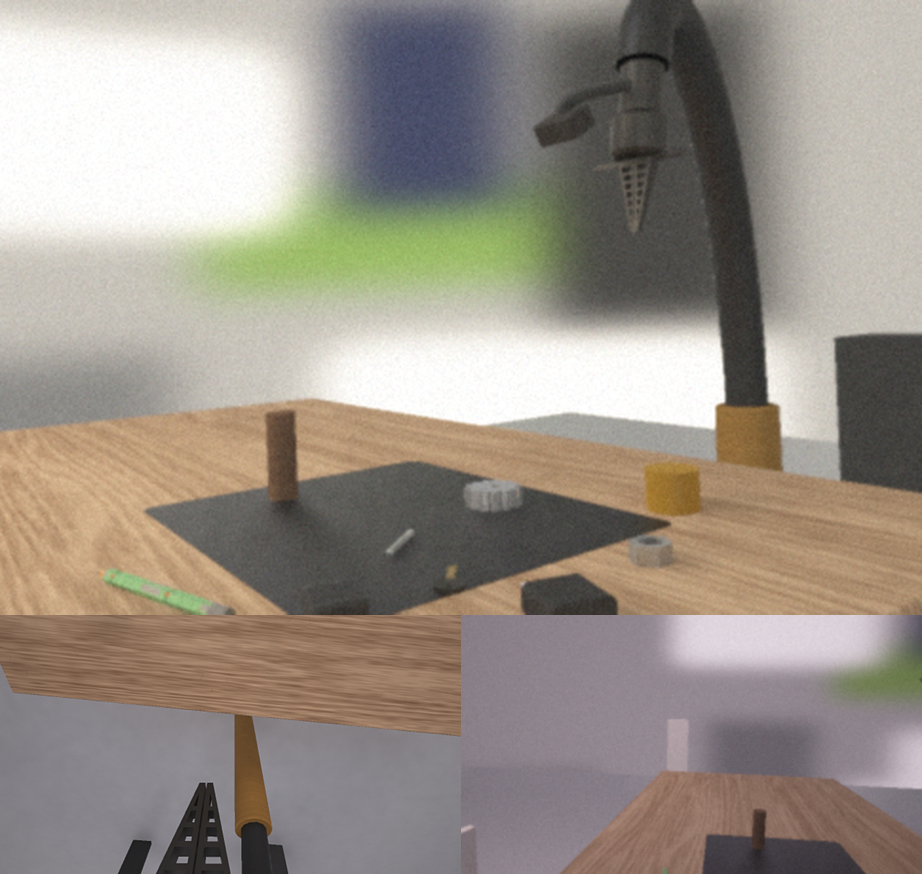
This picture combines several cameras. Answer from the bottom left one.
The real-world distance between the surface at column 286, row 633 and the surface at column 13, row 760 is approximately 186.9 cm.
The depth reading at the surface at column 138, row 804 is 157.7 cm.
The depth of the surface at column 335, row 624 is 29.9 cm.
